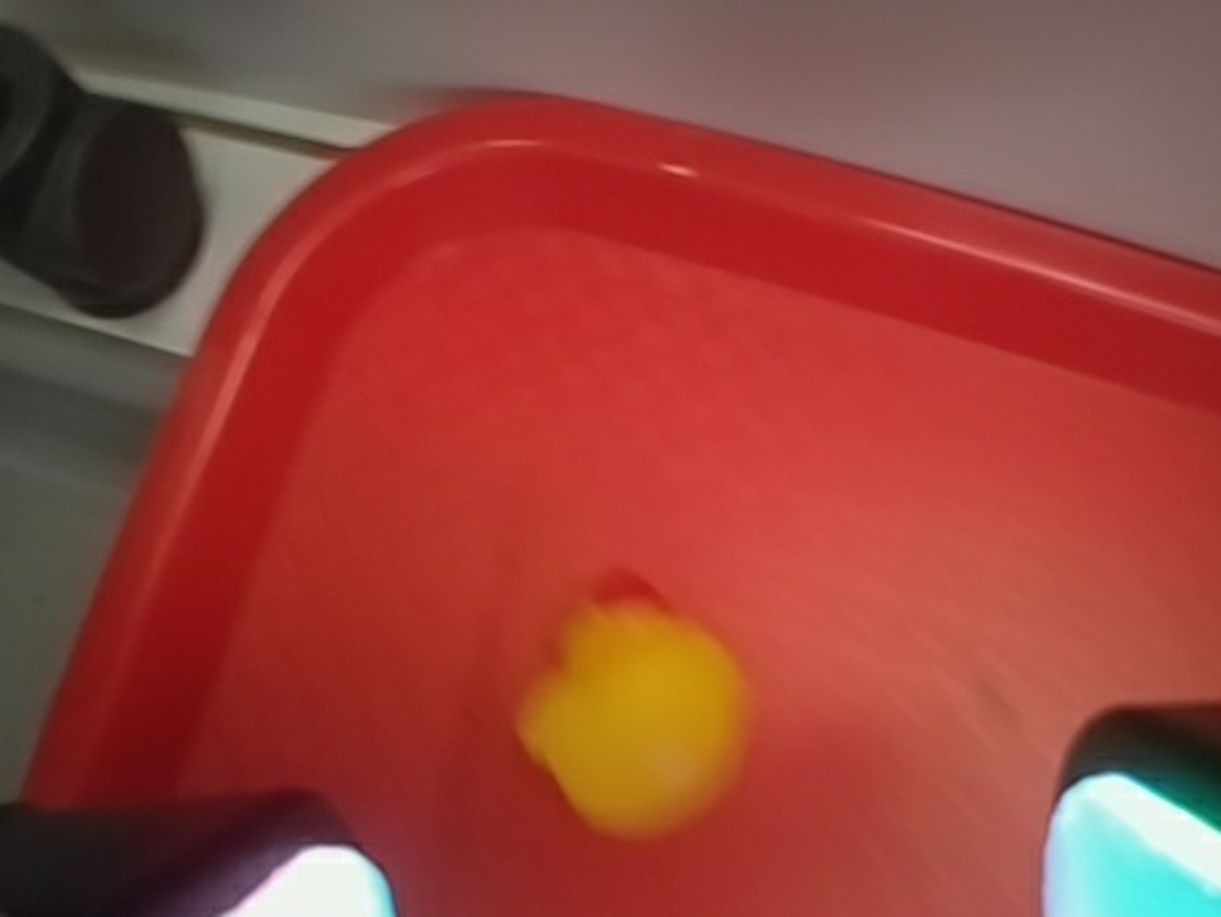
Let's figure out how wide the blurred duck is.
1) 2 centimeters 2) 3 centimeters
Answer: 2) 3 centimeters
